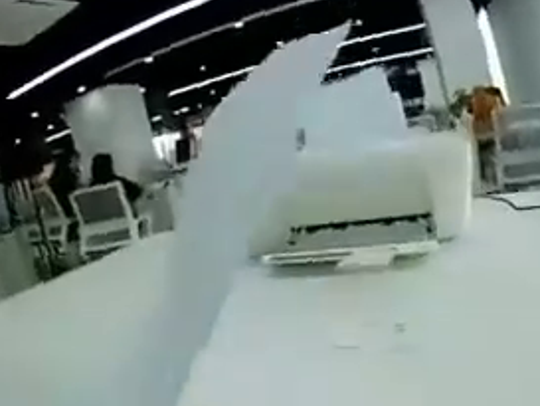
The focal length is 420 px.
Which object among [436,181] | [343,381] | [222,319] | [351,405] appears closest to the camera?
[351,405]

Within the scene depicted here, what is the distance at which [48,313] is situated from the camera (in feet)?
1.881

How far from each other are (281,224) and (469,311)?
38.7cm

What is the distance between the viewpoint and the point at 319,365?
34.4 cm

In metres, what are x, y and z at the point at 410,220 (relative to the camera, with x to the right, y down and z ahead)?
(0.236, 0.026, 0.667)

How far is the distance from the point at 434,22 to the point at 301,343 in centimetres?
571.5

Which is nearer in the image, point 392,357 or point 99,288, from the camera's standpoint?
point 392,357

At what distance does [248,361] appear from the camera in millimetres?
368

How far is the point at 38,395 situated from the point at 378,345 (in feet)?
1.078

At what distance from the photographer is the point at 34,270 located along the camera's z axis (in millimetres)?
4490

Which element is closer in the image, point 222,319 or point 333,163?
point 222,319

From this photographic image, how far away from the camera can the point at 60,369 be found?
1.256 feet

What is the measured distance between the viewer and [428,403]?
262 mm

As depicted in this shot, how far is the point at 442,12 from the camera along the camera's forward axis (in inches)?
192.66

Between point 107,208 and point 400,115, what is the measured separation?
2.517m

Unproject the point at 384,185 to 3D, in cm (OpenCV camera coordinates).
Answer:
(17.9, -2.8, 62.9)

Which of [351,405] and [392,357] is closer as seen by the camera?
[351,405]

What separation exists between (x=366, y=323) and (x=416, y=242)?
0.200m

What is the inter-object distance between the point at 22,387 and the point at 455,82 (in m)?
5.717

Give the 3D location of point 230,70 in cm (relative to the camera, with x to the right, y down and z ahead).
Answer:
(-46.7, -180.2, 549.5)

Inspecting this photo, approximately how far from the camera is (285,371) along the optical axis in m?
0.343

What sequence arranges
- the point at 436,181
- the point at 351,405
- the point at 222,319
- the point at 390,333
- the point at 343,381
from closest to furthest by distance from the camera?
the point at 351,405, the point at 343,381, the point at 390,333, the point at 222,319, the point at 436,181

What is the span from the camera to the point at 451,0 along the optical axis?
4.794 metres
